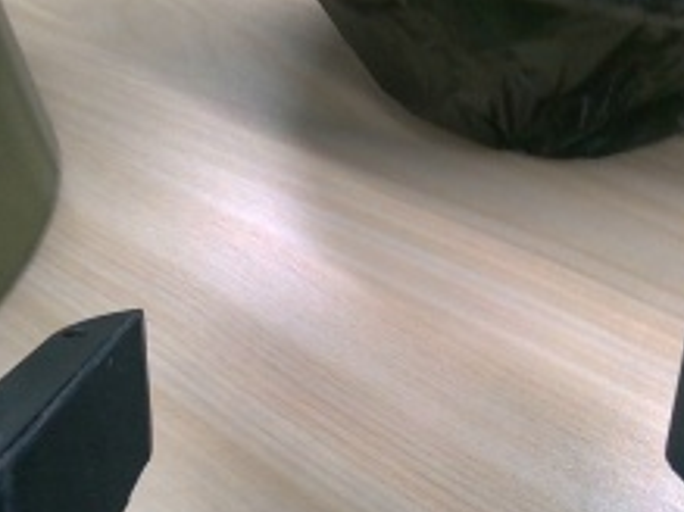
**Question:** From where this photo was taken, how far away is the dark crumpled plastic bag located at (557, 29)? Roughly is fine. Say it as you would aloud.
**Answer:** Seventeen centimetres.

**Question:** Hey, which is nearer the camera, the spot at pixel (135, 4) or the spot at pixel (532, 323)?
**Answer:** The spot at pixel (532, 323).

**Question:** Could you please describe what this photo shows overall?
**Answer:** The photo looks down at a pale, wood-grained surface, with the dark tips of a gripper at the lower left and right edges. A dark, wrinkled, plastic-like item is partly visible at the top right, and part of a smooth olive-green object shows at the left edge. The middle of the surface is empty, with a soft patch of reflected light.

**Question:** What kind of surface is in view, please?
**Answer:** A light wood-grain surface

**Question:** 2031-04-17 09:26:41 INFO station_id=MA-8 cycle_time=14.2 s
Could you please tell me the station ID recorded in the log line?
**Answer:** MA-8

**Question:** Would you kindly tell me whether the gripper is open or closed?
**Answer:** Open, with its fingers wide apart

